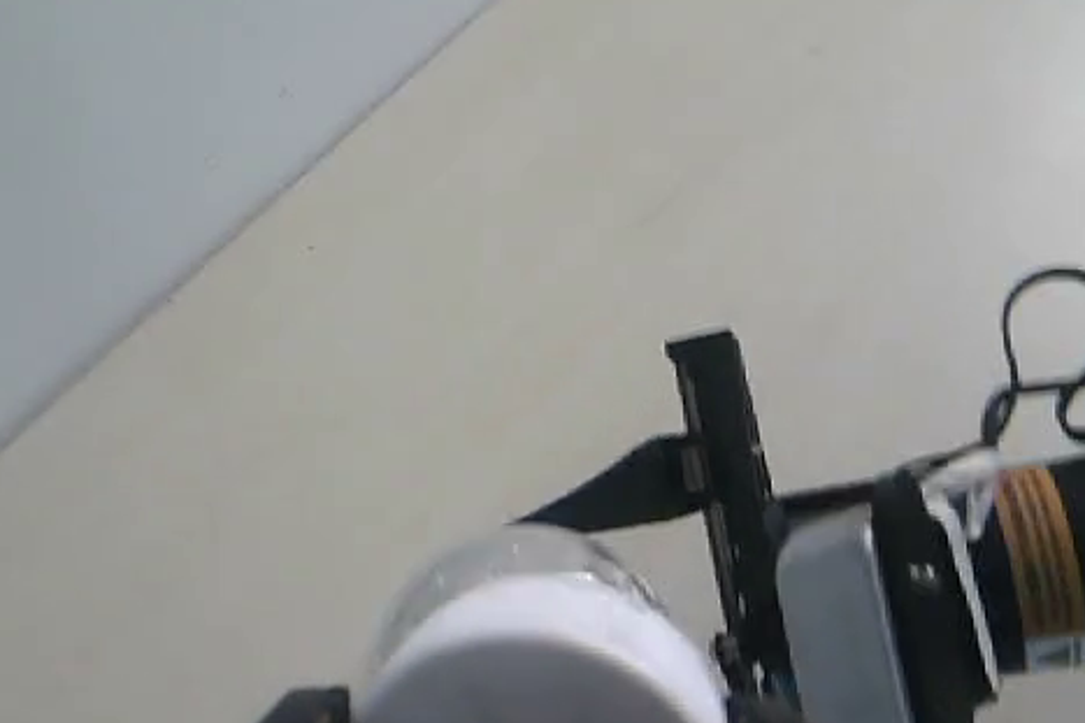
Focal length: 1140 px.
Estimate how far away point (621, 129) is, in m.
0.522
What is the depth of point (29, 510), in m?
0.453
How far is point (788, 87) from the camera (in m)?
0.528
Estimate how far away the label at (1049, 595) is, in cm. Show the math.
True size ≈ 5.1 cm
Edge pixels: (1023, 468), (1064, 668)
Size in the image = sqrt((1064 - 1023)^2 + (668 - 468)^2) = 204 px
Distance from the camera = focal length * true size / size in the image = 1140 * 5.1 / 204 = 28.5 cm
